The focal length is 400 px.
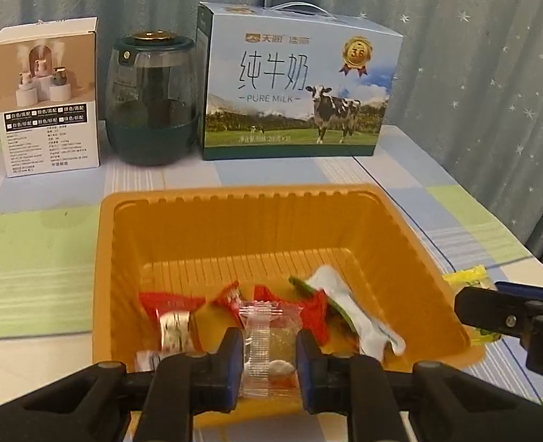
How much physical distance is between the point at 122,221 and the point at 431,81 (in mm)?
745

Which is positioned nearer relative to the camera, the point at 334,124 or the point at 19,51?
the point at 19,51

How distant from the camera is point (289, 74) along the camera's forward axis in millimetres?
499

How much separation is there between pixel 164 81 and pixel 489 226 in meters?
0.475

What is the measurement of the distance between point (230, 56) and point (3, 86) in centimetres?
28.5

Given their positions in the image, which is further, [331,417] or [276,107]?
[276,107]

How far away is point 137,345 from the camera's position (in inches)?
10.69

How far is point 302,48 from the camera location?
0.480 metres

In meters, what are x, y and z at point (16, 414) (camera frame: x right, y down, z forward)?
(-0.050, 0.037, 0.059)

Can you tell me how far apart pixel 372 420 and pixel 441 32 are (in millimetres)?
864

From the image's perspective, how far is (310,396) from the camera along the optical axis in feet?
0.311

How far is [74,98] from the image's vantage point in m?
0.425

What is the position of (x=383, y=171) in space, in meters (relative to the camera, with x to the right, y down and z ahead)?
(0.170, -0.077, 0.586)

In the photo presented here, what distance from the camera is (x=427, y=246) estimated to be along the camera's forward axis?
0.451 m

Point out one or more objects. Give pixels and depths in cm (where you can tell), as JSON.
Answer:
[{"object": "clear-wrapped candy", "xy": [269, 341]}, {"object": "orange tray", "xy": [229, 202], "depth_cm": 35.7}, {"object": "white packet", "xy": [351, 309], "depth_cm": 32.1}]

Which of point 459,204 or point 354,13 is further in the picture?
point 354,13

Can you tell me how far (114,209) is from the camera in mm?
317

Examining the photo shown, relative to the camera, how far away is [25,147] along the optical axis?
432 mm
